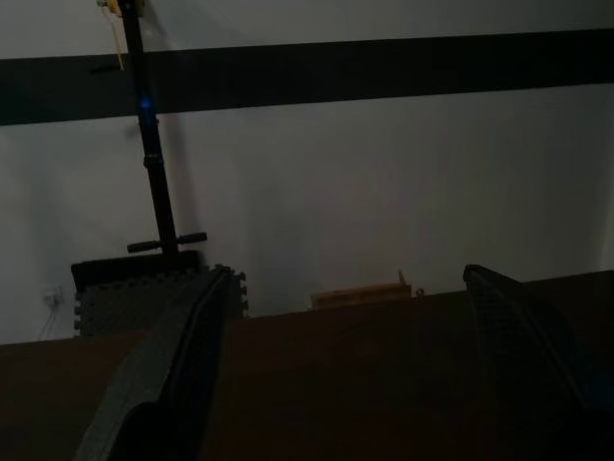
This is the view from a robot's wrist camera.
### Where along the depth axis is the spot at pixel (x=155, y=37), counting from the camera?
1.186 m

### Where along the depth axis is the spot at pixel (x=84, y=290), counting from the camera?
1.191 m

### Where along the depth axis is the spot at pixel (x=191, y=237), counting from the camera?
1.189 m

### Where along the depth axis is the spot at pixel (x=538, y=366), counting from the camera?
0.079 m

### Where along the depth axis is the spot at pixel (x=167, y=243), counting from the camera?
1.184 m

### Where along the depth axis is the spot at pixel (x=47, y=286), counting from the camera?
1.352 m

